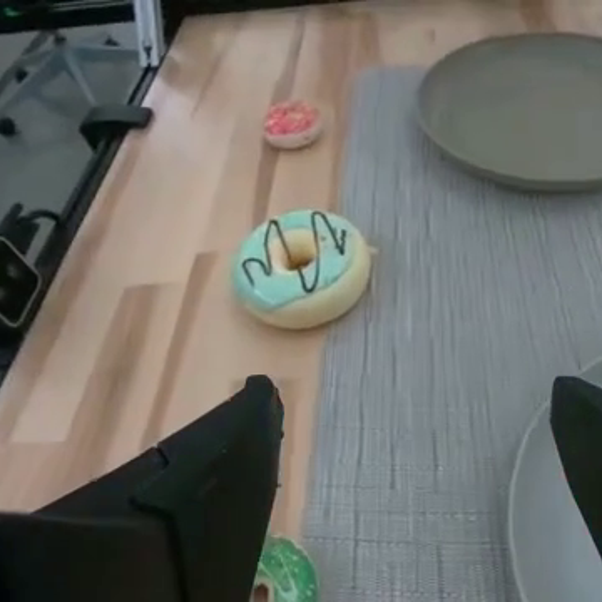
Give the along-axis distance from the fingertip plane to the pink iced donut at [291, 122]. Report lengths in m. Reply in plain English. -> Something like 0.353 m.
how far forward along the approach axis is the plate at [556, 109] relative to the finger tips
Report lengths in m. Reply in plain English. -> 0.353 m more.
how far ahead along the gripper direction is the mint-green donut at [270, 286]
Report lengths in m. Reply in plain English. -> Approx. 0.194 m.
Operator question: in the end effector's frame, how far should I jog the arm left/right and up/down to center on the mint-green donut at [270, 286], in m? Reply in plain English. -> The alignment correction needed for the mint-green donut at [270, 286] in gripper coordinates is 0.065 m to the left and 0.042 m down.
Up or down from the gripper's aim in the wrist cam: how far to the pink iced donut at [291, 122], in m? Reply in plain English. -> Nudge it 0.040 m up.
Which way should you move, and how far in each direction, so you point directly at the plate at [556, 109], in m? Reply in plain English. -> 0.137 m to the right and 0.050 m up in the tool frame.
